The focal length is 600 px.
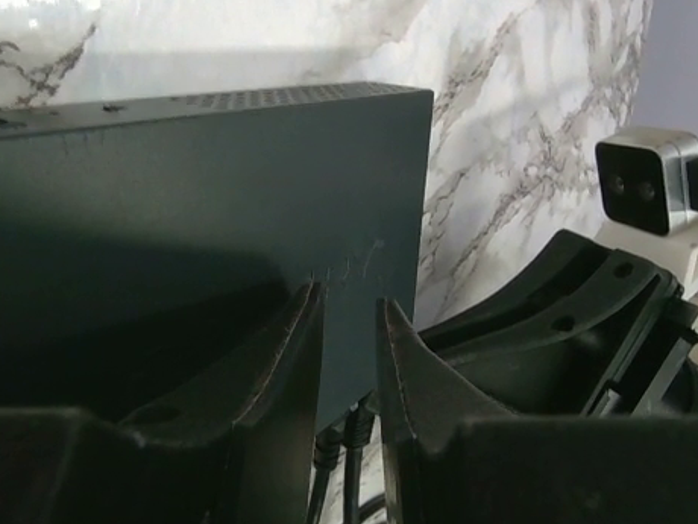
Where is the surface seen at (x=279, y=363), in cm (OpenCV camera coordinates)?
(-1.1, 1.6, 9.7)

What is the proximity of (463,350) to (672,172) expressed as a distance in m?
0.12

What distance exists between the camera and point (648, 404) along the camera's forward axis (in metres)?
0.23

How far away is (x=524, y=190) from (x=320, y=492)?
222 mm

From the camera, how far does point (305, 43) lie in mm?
170

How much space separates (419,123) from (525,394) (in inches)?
4.68

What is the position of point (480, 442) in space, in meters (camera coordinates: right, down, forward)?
(0.008, 0.011, 0.036)

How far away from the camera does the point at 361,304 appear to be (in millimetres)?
182

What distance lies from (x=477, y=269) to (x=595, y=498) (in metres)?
0.30

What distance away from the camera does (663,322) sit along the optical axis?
0.23 meters

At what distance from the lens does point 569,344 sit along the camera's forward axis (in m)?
0.23

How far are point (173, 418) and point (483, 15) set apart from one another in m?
0.24

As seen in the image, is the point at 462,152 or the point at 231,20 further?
the point at 462,152

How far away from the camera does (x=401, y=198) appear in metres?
0.18

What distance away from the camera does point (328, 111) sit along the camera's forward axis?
146 millimetres

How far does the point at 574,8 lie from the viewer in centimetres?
35.6

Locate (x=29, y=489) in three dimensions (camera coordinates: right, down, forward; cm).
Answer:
(-1.7, 1.2, 3.4)

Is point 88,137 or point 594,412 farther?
point 594,412

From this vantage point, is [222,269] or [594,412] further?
[594,412]

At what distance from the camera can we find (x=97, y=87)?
0.12 meters

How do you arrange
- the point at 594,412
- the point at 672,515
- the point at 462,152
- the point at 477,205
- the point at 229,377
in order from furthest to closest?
1. the point at 477,205
2. the point at 462,152
3. the point at 594,412
4. the point at 229,377
5. the point at 672,515

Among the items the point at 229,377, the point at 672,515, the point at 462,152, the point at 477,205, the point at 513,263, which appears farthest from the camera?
the point at 513,263

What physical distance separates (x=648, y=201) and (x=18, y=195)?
24.1cm
